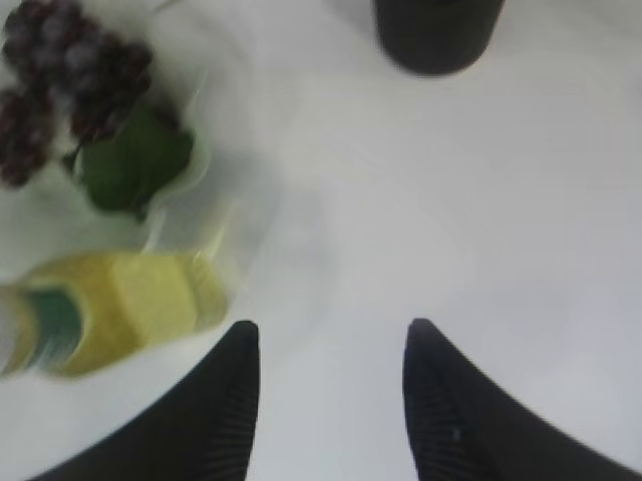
**Question:** Estimate how far from the lens point column 572, row 56 is. Measure in inches. Number only.
**Answer:** 13

**Question:** Depth to point column 494, row 113, please. Measure in inches. Number only.
**Answer:** 13

**Question:** Depth of point column 24, row 112 from the viewer? Measure in inches. Number only.
**Answer:** 14

**Question:** What is the direct line distance between point column 494, row 113 and point column 449, row 312? Measure in inches. Number only.
**Answer:** 5

**Question:** Tell me the distance from the viewpoint to point column 210, row 20. Measure in inches. Number only.
**Answer:** 15

